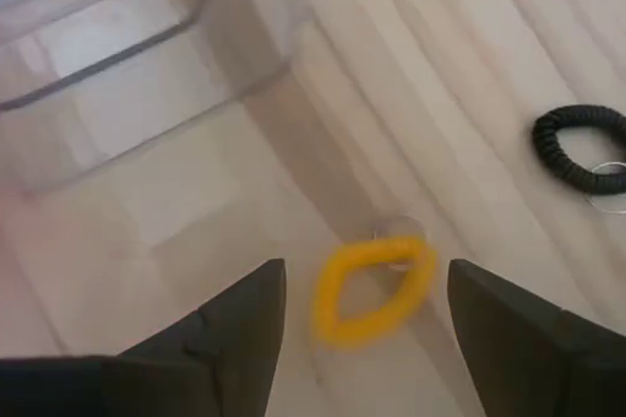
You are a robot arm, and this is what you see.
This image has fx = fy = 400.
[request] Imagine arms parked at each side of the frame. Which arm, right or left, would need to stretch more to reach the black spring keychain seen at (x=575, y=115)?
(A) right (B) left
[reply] B
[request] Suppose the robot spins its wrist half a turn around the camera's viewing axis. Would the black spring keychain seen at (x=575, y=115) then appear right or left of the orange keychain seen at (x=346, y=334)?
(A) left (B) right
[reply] A
